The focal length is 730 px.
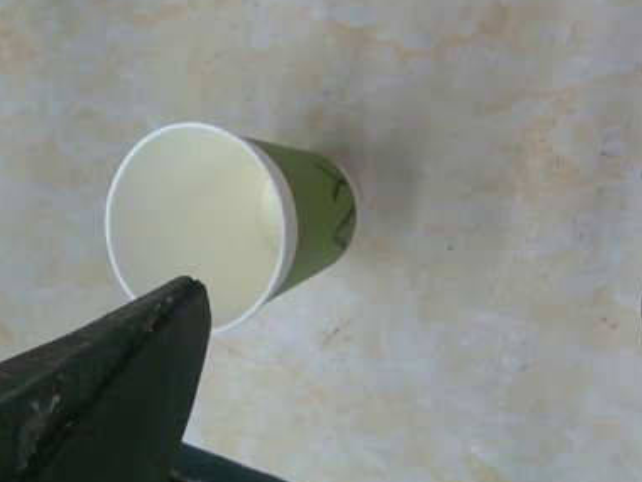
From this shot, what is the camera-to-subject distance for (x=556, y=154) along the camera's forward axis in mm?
351

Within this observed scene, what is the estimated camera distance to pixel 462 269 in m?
0.38

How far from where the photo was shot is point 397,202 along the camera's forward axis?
1.286 feet

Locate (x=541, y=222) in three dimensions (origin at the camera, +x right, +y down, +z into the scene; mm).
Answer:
(111, -9, 358)

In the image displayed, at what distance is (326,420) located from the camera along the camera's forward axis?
425mm

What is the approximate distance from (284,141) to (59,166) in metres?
0.16

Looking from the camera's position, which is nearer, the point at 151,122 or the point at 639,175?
the point at 639,175

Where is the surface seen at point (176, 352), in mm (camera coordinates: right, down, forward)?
(-25, 19, 136)

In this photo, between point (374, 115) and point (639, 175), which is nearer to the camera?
point (639, 175)

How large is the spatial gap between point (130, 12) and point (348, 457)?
291 mm

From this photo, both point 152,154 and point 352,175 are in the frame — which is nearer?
point 152,154

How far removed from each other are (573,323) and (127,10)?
31.8cm

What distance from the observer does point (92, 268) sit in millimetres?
488

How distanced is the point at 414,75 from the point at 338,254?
0.339 ft

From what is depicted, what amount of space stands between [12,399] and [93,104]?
1.344 feet

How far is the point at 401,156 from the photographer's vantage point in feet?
1.27

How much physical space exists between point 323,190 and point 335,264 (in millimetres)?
70

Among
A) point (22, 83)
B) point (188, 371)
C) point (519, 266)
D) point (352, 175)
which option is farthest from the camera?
point (22, 83)

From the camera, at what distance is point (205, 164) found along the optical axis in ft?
1.18

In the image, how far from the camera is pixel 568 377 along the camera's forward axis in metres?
0.36

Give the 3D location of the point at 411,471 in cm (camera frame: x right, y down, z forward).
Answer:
(5.1, 12.5, 40.6)

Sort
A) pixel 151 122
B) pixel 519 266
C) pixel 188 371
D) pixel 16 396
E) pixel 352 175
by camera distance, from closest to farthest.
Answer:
pixel 16 396 → pixel 188 371 → pixel 519 266 → pixel 352 175 → pixel 151 122

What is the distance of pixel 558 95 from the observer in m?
0.35
